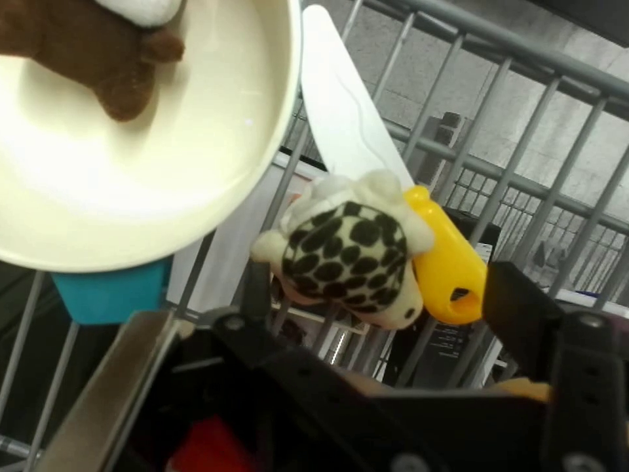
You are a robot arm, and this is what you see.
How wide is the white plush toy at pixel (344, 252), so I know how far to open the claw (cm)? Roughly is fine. It measures about 6 centimetres.
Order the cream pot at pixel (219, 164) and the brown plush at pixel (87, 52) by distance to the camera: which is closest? The brown plush is closest.
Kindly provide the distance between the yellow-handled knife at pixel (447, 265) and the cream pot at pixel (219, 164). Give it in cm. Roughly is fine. They're about 9 centimetres apart.
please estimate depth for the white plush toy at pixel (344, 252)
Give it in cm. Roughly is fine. It's roughly 16 centimetres from the lens.
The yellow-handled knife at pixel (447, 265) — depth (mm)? About 181 millimetres from the camera.
